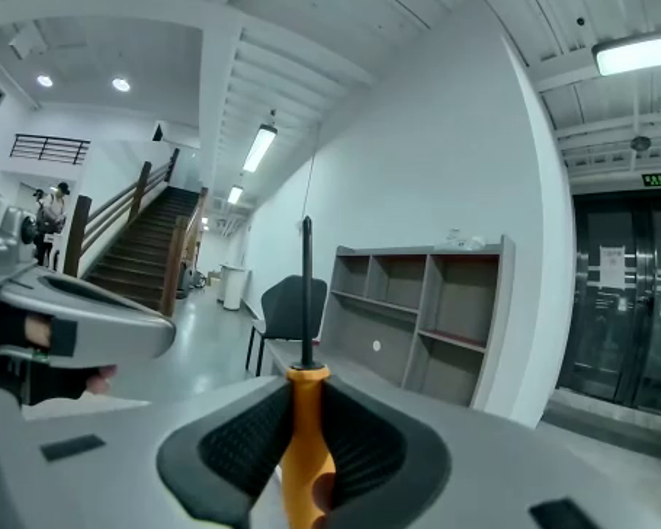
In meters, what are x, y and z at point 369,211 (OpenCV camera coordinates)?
(0.234, -0.315, 1.278)

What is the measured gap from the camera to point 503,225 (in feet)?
2.09

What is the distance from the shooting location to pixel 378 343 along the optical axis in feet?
3.35

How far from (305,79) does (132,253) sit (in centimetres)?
338.0

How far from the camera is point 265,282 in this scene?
9.436 feet

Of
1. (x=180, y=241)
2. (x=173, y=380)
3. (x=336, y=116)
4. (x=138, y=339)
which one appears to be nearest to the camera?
(x=138, y=339)

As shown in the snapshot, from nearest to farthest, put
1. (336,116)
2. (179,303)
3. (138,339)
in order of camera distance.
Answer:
(138,339) < (336,116) < (179,303)

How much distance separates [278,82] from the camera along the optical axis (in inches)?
67.76

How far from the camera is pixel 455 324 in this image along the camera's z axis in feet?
2.36

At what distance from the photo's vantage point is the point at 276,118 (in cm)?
227.3

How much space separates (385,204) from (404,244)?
0.29 m

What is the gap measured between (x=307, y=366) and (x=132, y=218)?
4.81m

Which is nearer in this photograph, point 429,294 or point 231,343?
point 429,294

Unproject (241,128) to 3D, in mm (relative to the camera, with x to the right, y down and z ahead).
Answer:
(-1134, -1800, 2483)

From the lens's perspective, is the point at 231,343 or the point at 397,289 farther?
the point at 231,343

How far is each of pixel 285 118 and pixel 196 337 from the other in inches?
103.40

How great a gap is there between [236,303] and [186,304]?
32.62 inches

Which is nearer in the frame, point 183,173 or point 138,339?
point 138,339

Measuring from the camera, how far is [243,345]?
204.9cm

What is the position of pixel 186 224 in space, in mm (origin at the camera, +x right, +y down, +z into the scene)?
(-1793, -517, 2397)

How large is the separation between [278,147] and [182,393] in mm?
3092

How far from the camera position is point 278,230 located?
2.80 m

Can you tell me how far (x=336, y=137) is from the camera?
1.85 metres
